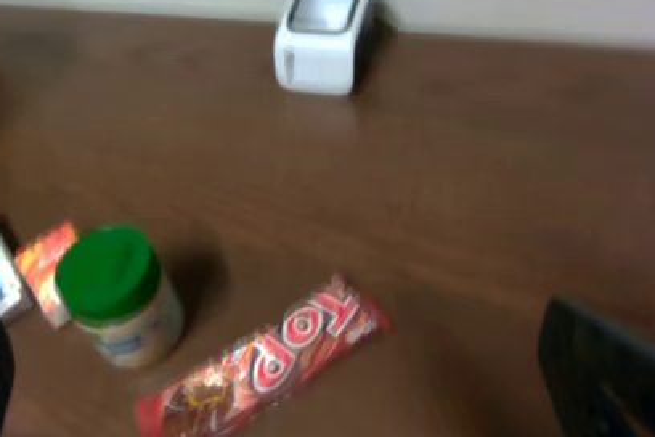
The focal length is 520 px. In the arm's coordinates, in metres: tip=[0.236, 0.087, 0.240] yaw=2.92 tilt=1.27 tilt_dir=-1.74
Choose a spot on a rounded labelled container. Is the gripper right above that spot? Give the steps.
Rounded labelled container: pixel (114, 285)
Spot straight below the gripper: below the image
Offset right in the image ≈ -0.124 m
Offset up in the image ≈ 0.137 m
Image right, in the arm's axes = (cos(yaw), sin(yaw)) = (cos(2.92), sin(2.92)) = (-0.976, 0.220)
Image up, in the arm's axes = (-sin(yaw), cos(yaw)) = (-0.220, -0.976)
Move = offset right * image right + offset up * image up = -0.124 * (-0.976, 0.220) + 0.137 * (-0.220, -0.976) = (0.091, -0.161) m
Goal = tip + move = (0.236, 0.087) + (0.091, -0.161) = (0.327, -0.074) m
Distance to move = sqrt(0.091^2 + (-0.161)^2) = 0.185 m
Lined up (within 0.02 m)? 0.185 >= 0.02, so no
